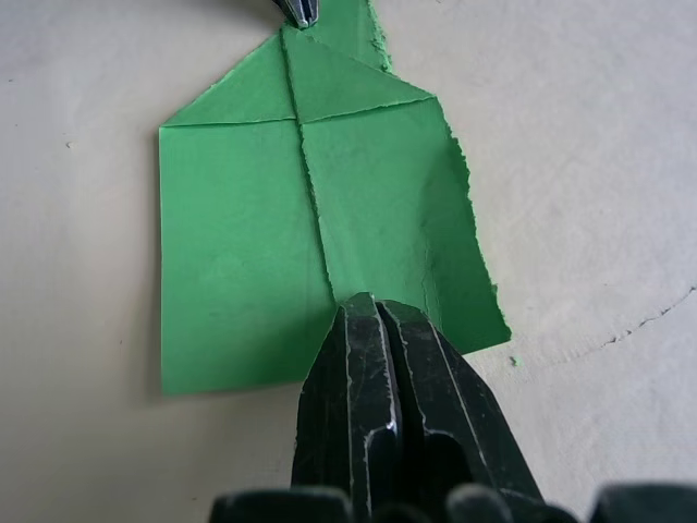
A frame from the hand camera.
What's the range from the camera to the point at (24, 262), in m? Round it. ~0.11 metres
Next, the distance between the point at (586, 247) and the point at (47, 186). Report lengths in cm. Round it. ~15 centimetres
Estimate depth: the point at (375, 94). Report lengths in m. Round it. ~0.13 metres
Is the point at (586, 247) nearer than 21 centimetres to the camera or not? yep
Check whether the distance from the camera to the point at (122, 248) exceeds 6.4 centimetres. yep
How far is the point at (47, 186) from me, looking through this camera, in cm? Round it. ~12 centimetres
